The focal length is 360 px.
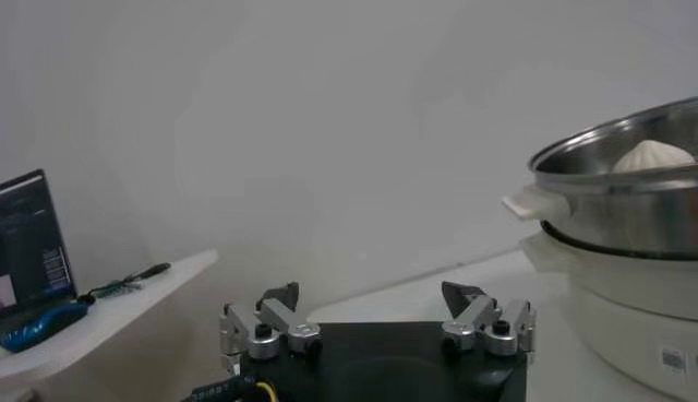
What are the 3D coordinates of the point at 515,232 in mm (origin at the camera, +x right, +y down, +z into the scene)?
(325, 55, 713)

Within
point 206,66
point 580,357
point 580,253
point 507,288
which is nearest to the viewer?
point 580,253

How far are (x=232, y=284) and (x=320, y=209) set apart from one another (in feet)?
0.891

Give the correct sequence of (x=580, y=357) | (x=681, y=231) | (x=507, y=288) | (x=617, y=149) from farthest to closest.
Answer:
(x=507, y=288) > (x=617, y=149) > (x=580, y=357) > (x=681, y=231)

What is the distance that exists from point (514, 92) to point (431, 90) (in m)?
0.151

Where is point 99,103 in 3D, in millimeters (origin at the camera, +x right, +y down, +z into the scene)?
(-539, -215, 756)

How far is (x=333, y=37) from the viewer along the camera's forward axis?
67.5 cm

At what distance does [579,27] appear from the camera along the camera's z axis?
0.624 metres

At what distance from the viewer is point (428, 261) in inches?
29.35

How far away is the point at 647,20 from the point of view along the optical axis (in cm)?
60.9

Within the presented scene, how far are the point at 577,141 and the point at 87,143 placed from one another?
0.928 m

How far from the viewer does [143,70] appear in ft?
2.399

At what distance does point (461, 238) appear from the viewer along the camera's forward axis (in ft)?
2.390

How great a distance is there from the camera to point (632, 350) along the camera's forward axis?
32.6 cm

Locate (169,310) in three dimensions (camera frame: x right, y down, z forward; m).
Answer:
(-0.432, 0.251, 0.841)

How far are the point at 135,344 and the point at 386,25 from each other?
925mm

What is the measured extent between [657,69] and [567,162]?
36.8 cm

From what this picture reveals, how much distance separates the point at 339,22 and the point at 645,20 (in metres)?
0.530

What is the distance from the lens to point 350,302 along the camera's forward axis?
75.2 centimetres

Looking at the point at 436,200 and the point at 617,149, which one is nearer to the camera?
the point at 617,149

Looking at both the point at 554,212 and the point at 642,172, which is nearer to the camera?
the point at 642,172

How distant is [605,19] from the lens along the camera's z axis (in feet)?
2.021

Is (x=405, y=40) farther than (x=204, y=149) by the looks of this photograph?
No
